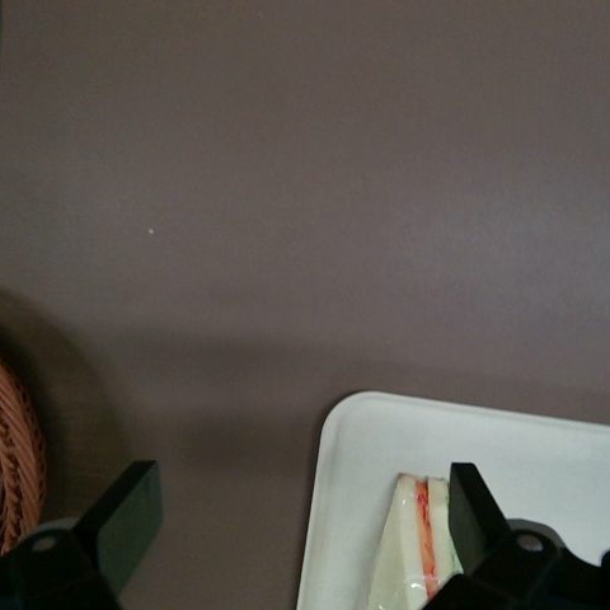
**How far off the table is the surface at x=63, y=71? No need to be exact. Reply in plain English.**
Relative to the table, the height of the surface at x=63, y=71 is 0.00 metres.

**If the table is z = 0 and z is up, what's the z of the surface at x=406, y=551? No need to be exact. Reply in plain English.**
Measured up from the table, the surface at x=406, y=551 is at 0.03 metres.

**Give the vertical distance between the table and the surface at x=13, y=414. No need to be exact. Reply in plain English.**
Relative to the table, the height of the surface at x=13, y=414 is 0.06 metres.

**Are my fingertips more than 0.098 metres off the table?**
Yes

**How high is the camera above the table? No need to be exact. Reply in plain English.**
The camera is 0.34 metres above the table.

